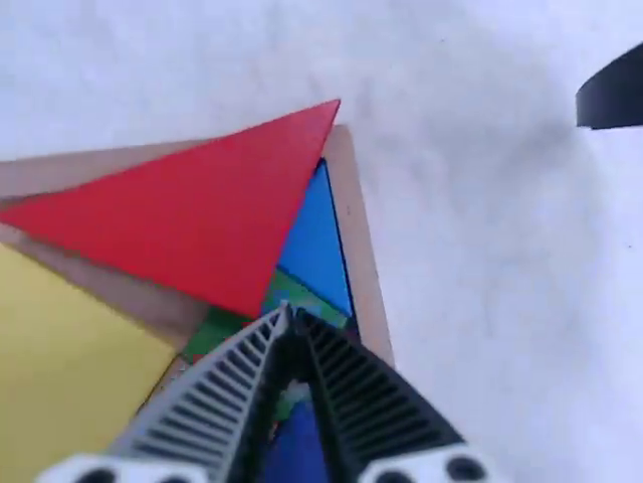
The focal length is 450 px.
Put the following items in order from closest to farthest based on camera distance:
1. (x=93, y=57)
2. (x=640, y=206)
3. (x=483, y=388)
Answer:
(x=93, y=57)
(x=483, y=388)
(x=640, y=206)

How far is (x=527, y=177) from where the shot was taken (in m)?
0.17

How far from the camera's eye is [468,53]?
0.545ft

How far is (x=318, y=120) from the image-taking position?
0.13 metres

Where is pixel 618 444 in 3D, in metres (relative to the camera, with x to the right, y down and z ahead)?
(0.110, 0.075, 0.168)

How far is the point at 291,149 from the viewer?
132mm

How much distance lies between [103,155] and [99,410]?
0.07 metres

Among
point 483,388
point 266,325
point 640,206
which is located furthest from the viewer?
point 640,206

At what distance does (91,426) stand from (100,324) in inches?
1.07

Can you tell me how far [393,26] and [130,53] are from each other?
3.46 inches

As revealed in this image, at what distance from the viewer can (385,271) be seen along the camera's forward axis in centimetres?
15.3

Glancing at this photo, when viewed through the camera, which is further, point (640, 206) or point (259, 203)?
point (640, 206)

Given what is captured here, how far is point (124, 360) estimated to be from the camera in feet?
0.42

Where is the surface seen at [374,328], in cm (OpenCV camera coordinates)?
(1.7, 2.7, 14.2)

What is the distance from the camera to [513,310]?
0.532 ft

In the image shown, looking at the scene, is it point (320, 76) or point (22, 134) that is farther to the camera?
point (320, 76)

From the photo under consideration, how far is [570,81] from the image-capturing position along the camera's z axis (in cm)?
17.6

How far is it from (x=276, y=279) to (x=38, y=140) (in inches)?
3.13

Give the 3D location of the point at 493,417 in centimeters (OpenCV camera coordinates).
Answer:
(5.9, 6.0, 15.7)

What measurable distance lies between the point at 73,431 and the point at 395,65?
5.90 inches

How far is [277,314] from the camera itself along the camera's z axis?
0.391ft

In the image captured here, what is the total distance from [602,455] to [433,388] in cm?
7.2

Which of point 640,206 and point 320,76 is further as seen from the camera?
point 640,206
